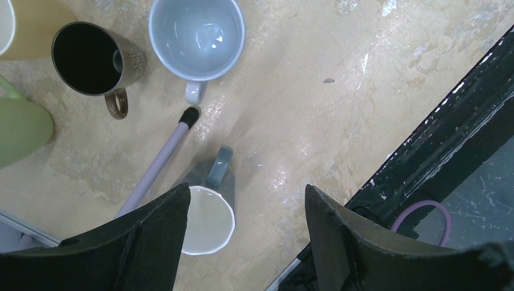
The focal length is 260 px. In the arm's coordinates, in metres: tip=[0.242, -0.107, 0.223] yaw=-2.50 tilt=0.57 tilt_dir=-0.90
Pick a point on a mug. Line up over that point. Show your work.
Mug: pixel (99, 60)
Going straight down, the gripper lands at: (256, 123)
Gap right in the picture ~ -0.181 m
Gap up in the picture ~ 0.080 m
Picture right, in the arm's axes = (cos(yaw), sin(yaw)) = (cos(-2.50), sin(-2.50)) = (-0.801, -0.598)
Picture up, in the arm's axes = (-sin(yaw), cos(yaw)) = (0.598, -0.801)
Move = gap right * picture right + gap up * picture up = -0.181 * (-0.801, -0.598) + 0.080 * (0.598, -0.801) = (0.193, 0.044) m
Goal = tip + move = (0.242, -0.107) + (0.193, 0.044) = (0.435, -0.063) m
Length of the move = sqrt(0.193**2 + 0.044**2) = 0.198 m
Already lined up (within 0.02 m)? 0.198 >= 0.02, so no
